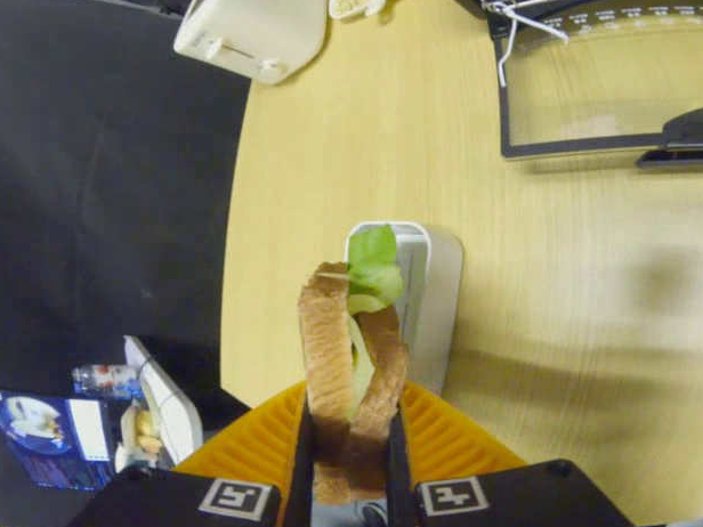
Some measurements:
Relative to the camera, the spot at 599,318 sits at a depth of 177 millimeters.
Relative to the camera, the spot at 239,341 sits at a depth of 430 millimeters.
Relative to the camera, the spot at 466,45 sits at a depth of 244 millimeters.
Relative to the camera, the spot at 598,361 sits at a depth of 172 millimeters.
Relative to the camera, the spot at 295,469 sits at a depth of 85 millimeters.
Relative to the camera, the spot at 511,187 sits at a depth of 225 millimeters.
